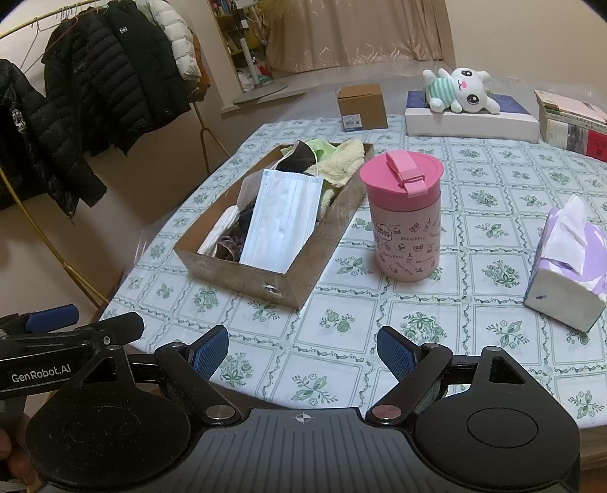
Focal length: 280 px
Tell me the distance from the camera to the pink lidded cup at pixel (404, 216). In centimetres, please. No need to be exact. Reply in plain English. Depth: 28 cm.
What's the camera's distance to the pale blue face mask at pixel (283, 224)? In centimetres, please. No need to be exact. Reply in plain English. Looks like 39 cm.
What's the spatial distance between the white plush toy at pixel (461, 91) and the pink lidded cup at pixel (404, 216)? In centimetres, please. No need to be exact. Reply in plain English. My estimate is 50 cm.
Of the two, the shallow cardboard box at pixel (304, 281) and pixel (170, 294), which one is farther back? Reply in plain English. Pixel (170, 294), I'd say.
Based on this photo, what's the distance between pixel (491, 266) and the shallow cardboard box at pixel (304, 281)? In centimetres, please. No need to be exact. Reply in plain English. About 25 cm apart.
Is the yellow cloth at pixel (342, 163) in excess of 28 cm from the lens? yep
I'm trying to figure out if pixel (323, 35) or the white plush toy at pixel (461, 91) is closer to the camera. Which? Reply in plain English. It looks like the white plush toy at pixel (461, 91) is nearer.
